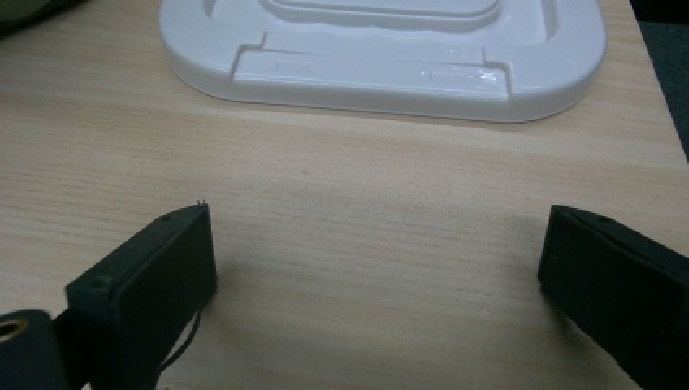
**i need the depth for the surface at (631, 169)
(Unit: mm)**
Approx. 115 millimeters.

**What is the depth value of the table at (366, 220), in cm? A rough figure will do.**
Approx. 11 centimeters.

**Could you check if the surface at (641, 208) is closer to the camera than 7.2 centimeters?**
No.

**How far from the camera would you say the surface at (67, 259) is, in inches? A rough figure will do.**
Approx. 4 inches.

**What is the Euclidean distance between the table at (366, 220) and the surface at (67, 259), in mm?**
Approx. 89 millimeters.

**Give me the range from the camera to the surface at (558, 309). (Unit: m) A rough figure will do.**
Approx. 0.09 meters.

